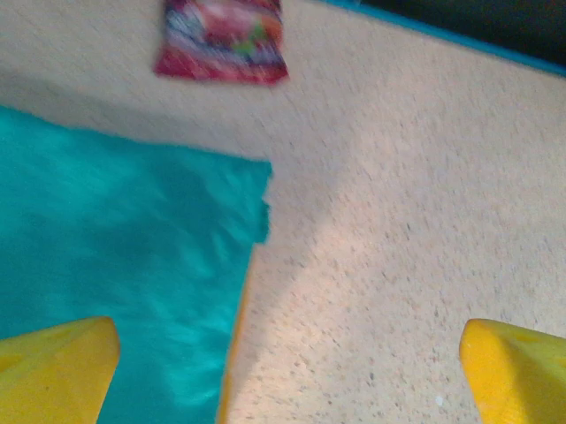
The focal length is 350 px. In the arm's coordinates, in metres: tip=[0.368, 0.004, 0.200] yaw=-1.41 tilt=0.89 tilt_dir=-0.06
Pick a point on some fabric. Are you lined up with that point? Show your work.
Fabric: pixel (136, 233)
Where the gripper would land if it went straight down: (236, 344)
Gap right in the picture: about -0.059 m
Gap up in the picture: about 0.054 m
Picture right, in the arm's axes = (cos(yaw), sin(yaw)) = (cos(-1.41), sin(-1.41)) = (0.160, -0.987)
Picture up, in the arm's axes = (-sin(yaw), cos(yaw)) = (0.987, 0.160)
Move = gap right * picture right + gap up * picture up = -0.059 * (0.160, -0.987) + 0.054 * (0.987, 0.160) = (0.044, 0.067) m
New position = tip + move = (0.368, 0.004) + (0.044, 0.067) = (0.412, 0.071) m
Length of the move = sqrt(0.044^2 + 0.067^2) = 0.080 m
Lined up (within 0.02 m)? 0.080 >= 0.02, so no
